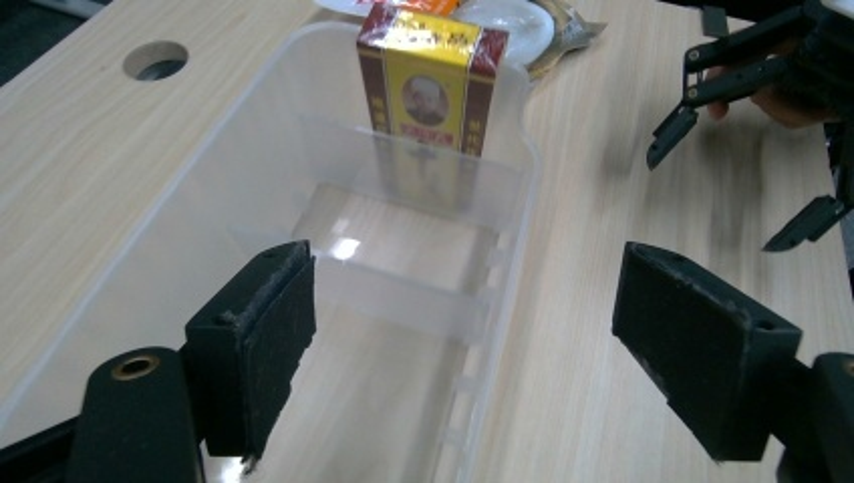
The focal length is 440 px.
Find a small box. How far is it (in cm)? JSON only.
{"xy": [428, 55], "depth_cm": 17.6}
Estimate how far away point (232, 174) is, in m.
0.208
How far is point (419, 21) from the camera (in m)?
0.182
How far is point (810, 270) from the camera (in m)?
0.275
